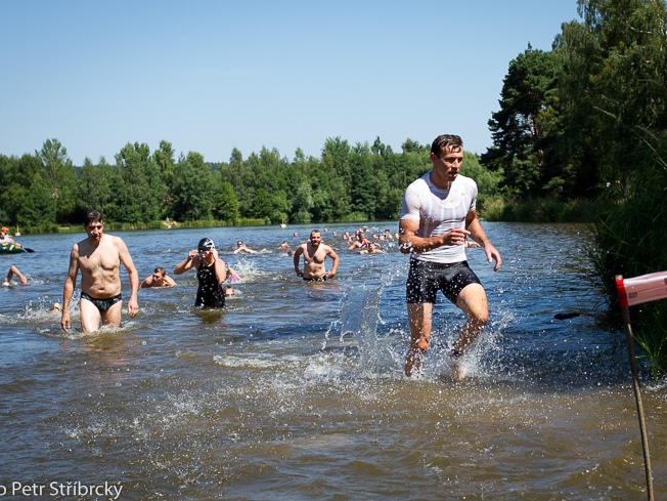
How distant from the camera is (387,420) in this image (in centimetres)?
472

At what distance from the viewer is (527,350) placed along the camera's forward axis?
6.96 m

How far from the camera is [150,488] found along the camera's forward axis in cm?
367

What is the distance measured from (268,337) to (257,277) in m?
8.94

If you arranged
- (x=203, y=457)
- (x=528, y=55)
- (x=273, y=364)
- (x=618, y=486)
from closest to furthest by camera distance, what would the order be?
(x=618, y=486) → (x=203, y=457) → (x=273, y=364) → (x=528, y=55)

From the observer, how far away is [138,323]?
10076 mm

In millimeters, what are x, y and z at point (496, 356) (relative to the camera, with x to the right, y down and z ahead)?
(1771, 1144, 6785)

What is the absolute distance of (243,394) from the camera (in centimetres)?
557

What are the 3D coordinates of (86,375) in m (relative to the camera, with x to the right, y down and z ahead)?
(-2.57, 1.30, 6.55)

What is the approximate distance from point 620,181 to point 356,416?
545 centimetres

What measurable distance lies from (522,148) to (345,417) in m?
58.2

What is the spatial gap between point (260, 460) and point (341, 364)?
274cm

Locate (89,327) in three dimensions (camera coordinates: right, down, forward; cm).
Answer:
(-333, 105, 858)

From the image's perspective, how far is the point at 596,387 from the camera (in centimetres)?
530

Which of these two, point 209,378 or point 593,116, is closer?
point 209,378

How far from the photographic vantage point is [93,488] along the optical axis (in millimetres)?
3696

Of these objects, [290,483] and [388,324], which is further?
[388,324]

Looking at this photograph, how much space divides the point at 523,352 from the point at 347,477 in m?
3.75

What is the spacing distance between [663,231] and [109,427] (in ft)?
15.6

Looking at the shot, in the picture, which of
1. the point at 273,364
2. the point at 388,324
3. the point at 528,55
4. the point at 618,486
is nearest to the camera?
the point at 618,486

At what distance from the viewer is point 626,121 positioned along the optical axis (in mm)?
22826

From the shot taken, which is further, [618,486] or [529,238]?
[529,238]

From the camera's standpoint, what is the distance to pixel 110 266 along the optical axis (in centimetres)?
833
